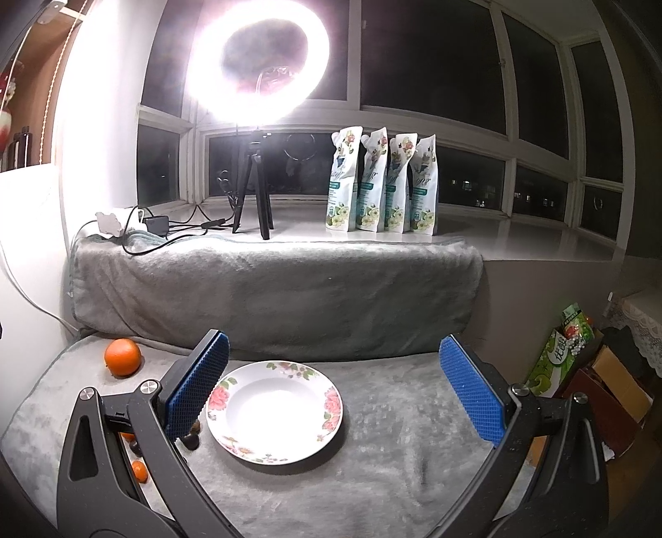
how much further is the spot at pixel (272, 279) than the empty floral plate at (275, 410) from the cam
About 0.064 m.

Tell me how far into the scene the blanket-covered ledge at (273, 286) sits, measured from the camera.
About 0.369 m.

What distance separates the spot at pixel (316, 58) from the camera?
About 0.338 m.

What's the length of the vector from the blanket-covered ledge at (273, 286) to the empty floral plate at (275, 410)?
About 0.182 m.

